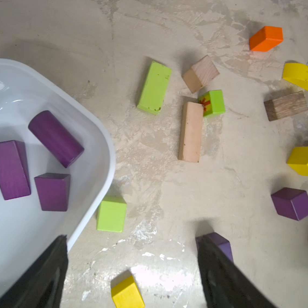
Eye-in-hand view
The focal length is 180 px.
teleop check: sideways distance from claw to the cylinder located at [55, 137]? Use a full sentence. The left-right offset of the cylinder located at [55, 137] with respect to the end effector is 8.3 cm left.
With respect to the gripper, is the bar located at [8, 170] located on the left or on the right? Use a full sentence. Horizontally, the bar located at [8, 170] is offset from the gripper to the left.
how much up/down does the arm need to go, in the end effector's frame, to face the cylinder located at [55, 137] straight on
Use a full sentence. The up/down offset of the cylinder located at [55, 137] from the tool axis, in the end effector's frame, is 0.2 cm up.
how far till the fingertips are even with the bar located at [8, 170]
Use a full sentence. Measured along the approach axis, the fingertips are short of the bar located at [8, 170] by 9.9 cm.
